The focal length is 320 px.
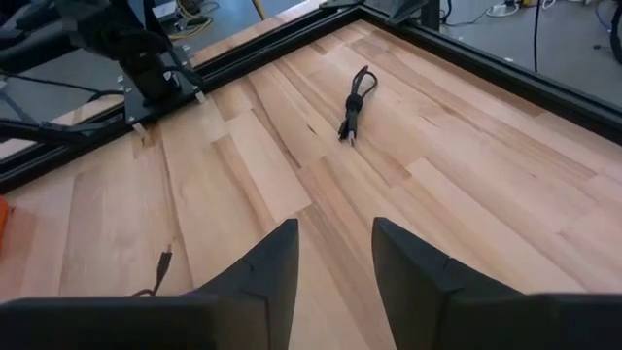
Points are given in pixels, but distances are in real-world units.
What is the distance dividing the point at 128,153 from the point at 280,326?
0.472 metres

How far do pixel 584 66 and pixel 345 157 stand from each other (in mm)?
1915

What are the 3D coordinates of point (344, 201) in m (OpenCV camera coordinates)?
(0.034, 0.023, 0.307)

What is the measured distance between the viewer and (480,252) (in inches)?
9.63

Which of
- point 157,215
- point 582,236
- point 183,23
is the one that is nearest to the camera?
point 582,236

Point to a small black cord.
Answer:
(354,102)

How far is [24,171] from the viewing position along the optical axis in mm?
467

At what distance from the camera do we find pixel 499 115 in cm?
33.3

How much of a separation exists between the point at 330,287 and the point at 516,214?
164mm

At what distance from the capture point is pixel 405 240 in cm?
8.6

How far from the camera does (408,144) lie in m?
0.336

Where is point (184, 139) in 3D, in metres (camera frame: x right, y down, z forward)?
(-0.177, -0.054, 0.446)

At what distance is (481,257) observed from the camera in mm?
242

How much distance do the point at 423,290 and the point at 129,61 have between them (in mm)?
499

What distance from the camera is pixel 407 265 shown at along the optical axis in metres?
0.077

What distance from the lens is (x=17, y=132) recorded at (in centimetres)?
43.4

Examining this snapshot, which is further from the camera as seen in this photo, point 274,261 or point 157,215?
point 157,215

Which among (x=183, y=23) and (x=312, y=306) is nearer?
(x=312, y=306)
